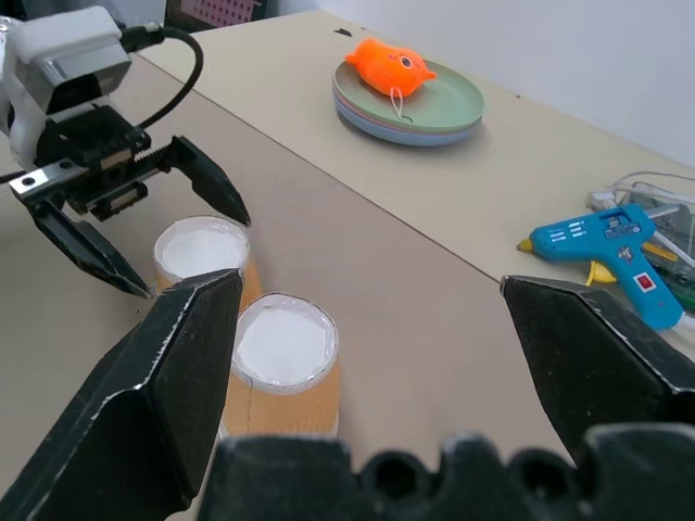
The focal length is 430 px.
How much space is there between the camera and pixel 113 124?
249 millimetres

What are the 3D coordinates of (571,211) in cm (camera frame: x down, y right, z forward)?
(-5.0, 24.4, 46.4)

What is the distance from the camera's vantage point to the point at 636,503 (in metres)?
0.044

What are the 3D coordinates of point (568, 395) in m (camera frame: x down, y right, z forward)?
(0.025, 0.040, 0.076)

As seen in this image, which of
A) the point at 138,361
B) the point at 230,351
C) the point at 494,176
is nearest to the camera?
the point at 138,361

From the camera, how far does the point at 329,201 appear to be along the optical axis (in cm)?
42.2

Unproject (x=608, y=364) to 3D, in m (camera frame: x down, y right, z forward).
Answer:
(0.017, 0.041, 0.066)

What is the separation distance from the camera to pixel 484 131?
566 mm

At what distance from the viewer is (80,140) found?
9.31 inches

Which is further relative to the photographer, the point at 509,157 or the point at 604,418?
the point at 509,157

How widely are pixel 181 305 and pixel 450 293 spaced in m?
0.306

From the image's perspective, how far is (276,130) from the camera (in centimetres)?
49.9

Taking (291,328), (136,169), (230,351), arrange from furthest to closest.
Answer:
(136,169), (291,328), (230,351)

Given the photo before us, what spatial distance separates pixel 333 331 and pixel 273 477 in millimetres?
166

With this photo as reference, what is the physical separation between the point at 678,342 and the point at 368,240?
264 mm

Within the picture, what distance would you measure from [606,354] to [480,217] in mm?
384

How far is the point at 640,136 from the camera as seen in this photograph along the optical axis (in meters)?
0.604

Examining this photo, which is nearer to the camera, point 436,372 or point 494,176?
point 436,372

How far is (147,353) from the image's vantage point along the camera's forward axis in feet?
0.200

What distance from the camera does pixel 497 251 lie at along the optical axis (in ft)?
1.314

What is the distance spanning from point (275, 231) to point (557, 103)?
1.687 feet

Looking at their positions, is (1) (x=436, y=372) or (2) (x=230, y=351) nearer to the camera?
(2) (x=230, y=351)

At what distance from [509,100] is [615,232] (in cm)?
36.5
